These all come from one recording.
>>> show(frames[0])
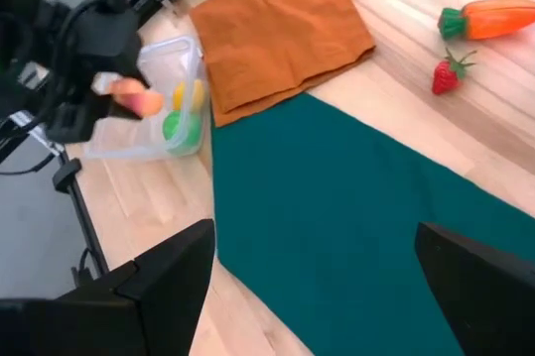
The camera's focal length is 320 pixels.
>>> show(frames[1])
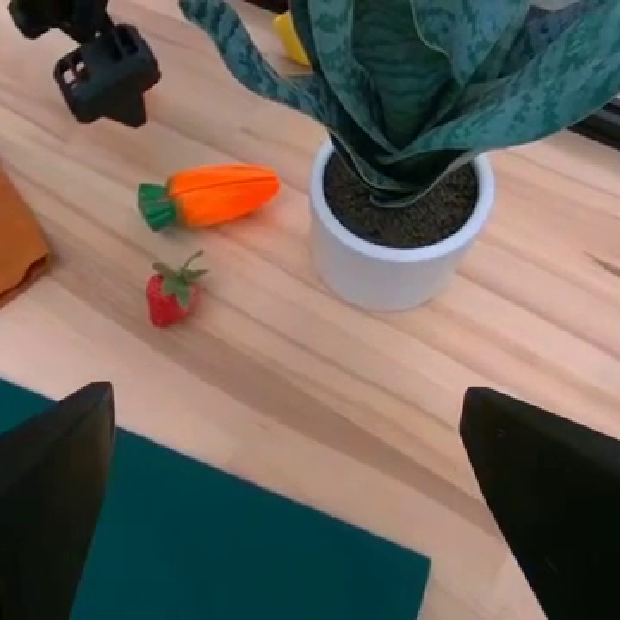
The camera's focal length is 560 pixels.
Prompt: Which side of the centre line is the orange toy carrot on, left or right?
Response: Left.

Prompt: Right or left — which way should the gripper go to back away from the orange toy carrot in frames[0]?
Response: Left.

